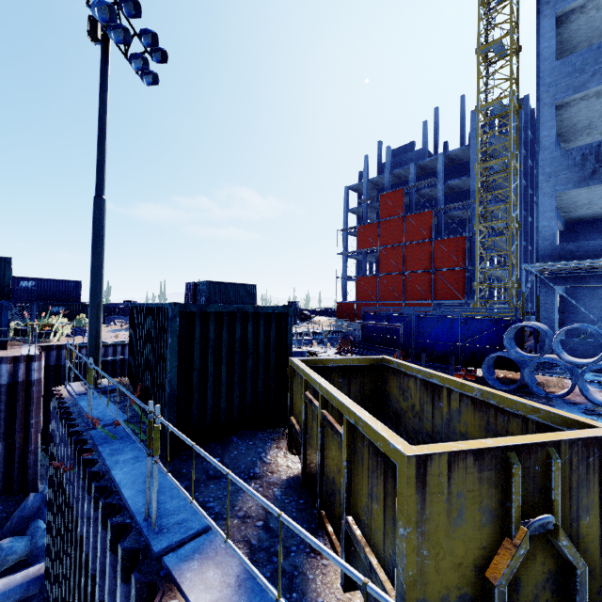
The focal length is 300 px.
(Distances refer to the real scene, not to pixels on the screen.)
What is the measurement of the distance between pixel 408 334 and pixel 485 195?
20221mm

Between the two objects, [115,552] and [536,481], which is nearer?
[536,481]

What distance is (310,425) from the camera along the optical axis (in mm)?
4109

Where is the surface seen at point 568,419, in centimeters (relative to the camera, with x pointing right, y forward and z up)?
(227, 255, -101)

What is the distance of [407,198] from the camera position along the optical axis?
4538 cm

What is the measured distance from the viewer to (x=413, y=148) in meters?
51.7

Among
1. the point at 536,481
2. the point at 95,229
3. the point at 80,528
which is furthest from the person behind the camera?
the point at 95,229

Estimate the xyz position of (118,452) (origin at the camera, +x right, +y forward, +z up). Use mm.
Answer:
(-3120, 5160, -2604)

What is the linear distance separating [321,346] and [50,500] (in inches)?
576

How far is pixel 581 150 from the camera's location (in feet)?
40.8

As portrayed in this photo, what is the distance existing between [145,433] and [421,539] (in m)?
5.86

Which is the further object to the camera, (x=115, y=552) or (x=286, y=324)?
(x=286, y=324)

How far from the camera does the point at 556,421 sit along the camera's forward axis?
2643 millimetres

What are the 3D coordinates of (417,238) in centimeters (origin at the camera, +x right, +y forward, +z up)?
(1557, 4034, 838)

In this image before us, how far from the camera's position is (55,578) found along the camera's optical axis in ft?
23.1

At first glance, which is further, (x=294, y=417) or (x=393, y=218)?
(x=393, y=218)

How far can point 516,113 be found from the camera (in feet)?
83.2

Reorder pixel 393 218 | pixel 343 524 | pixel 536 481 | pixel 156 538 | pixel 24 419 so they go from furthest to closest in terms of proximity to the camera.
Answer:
1. pixel 393 218
2. pixel 24 419
3. pixel 156 538
4. pixel 343 524
5. pixel 536 481

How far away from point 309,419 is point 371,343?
13209 millimetres

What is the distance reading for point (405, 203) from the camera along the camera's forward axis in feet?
157

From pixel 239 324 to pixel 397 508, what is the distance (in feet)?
14.2

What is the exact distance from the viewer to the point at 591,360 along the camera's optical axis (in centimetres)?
904

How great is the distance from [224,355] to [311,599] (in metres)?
3.67
